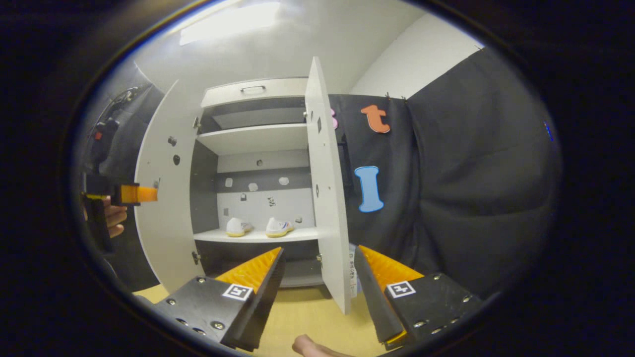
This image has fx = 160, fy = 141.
How far apart are point column 332, row 192 and point column 197, row 173 in real space, point to point? Write numbers in words. Answer: fifty-nine centimetres
How far away does point column 258, row 97 sit from the point where this was shot? Write numbers in words. Answer: fifty-five centimetres
Which is nearer to the camera, would you say: point column 444, row 248 or point column 197, row 173? Answer: point column 197, row 173
Between point column 294, row 207 and point column 444, row 248, how far is it? Write numbers in words. Answer: ninety-nine centimetres
Checking: how far is point column 294, row 207 from my camera right now? Write numbers in words. Answer: seventy-seven centimetres
Which one's further back, point column 404, row 192 or point column 332, row 192? Answer: point column 404, row 192
For this image, determine the depth of point column 347, row 180. Write numbers in words. Answer: ninety-three centimetres
